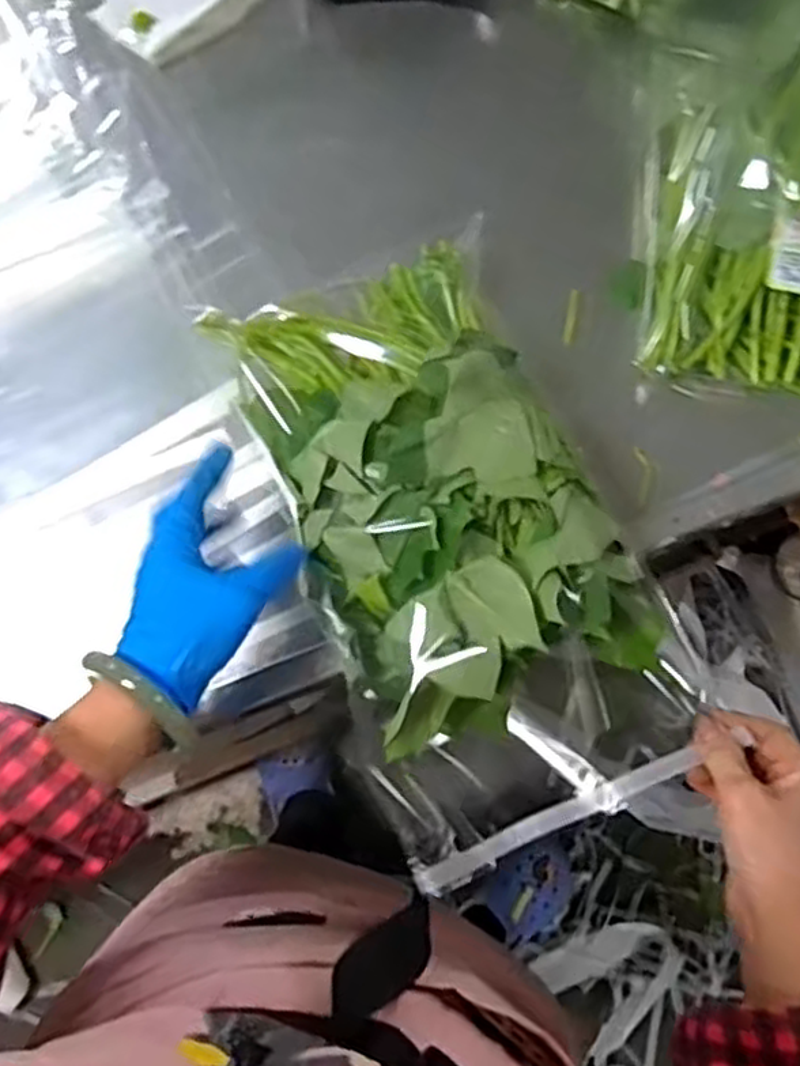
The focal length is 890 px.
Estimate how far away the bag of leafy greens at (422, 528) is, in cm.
55.1
